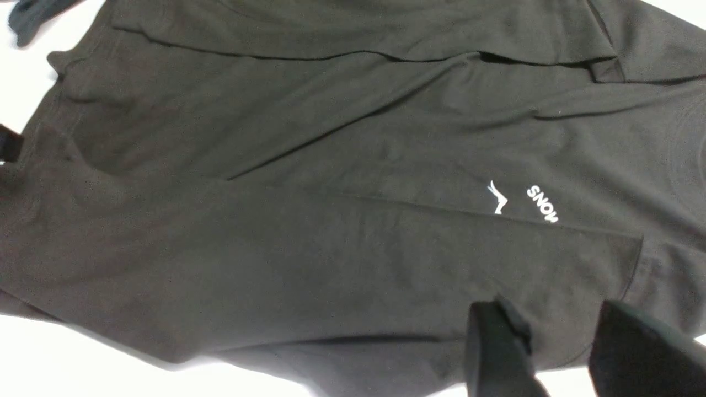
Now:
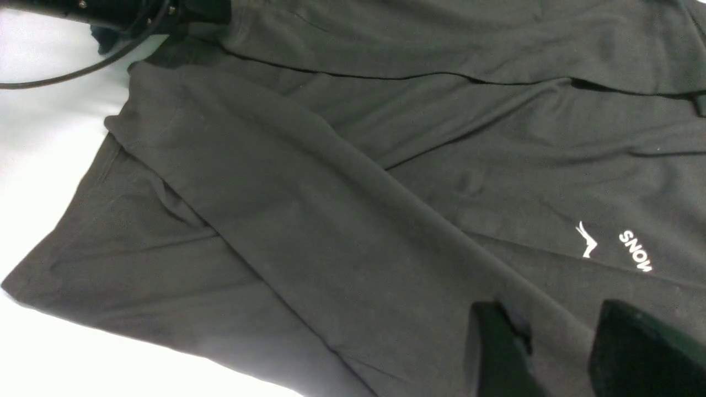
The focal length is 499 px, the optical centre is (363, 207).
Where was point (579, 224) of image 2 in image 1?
[490, 183]
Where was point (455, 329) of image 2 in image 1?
[379, 287]
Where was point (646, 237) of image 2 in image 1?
[552, 191]
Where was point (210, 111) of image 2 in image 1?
[133, 97]
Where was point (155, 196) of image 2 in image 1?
[77, 181]
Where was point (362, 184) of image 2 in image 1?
[286, 159]
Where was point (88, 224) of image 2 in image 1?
[8, 213]
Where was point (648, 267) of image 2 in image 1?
[555, 217]
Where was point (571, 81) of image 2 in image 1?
[480, 55]
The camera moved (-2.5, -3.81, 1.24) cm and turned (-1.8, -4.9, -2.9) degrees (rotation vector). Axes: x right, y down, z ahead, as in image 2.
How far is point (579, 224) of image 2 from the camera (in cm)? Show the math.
In image 1: (490, 183)
Lens distortion: small
Corrected for the turn = (490, 183) rotated by (1.8, 4.9, 2.9) degrees = (538, 174)
Parallax in y = 174 - 224 = -50 px
Pixels from centre = 174 - 207 = -33 px
Depth = (focal length * move down - pixels from centre * move ahead) / parallax = (499 * (-3.81) - (-33) * 1.24) / (-50) = (-1901.19 - (-40.92)) / (-50) = -1860.27 / (-50) = 37.2 cm
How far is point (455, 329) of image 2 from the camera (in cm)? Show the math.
In image 1: (379, 287)
Lens distortion: small
Corrected for the turn = (379, 287) rotated by (1.8, 4.9, 2.9) degrees = (418, 273)
Parallax in y = 273 - 329 = -56 px
Pixels from centre = 273 - 207 = 66 px
Depth = (focal length * move down - pixels from centre * move ahead) / parallax = (499 * (-3.81) - 66 * 1.24) / (-56) = (-1901.19 - 81.84) / (-56) = -1983.03 / (-56) = 35.4 cm
